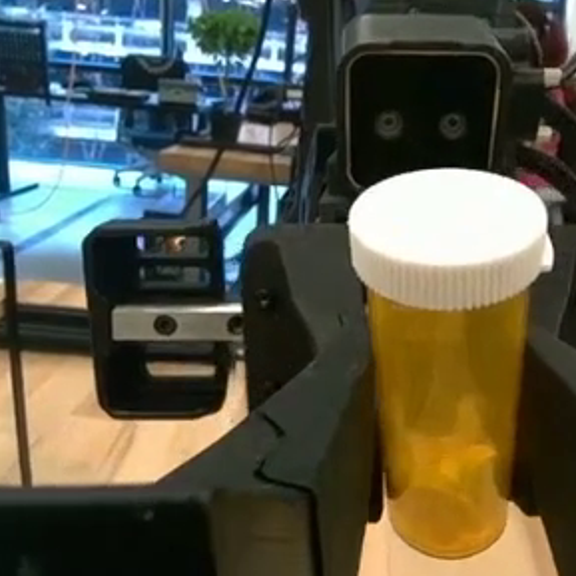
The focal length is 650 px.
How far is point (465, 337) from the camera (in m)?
0.08
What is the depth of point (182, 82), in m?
3.75
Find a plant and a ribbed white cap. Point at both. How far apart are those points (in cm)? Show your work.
Plant: pixel (224, 30), depth ≈ 229.7 cm
Ribbed white cap: pixel (449, 224), depth ≈ 8.4 cm
Gap in the image plane ≈ 96.1 cm
Depth gap = 229.7 - 8.4 = 221.3 cm
Total distance = sqrt(gap in the image plane^2 + depth gap^2) = sqrt(96.1^2 + 221.3^2) = 241.3 cm
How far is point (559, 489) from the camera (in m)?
0.08
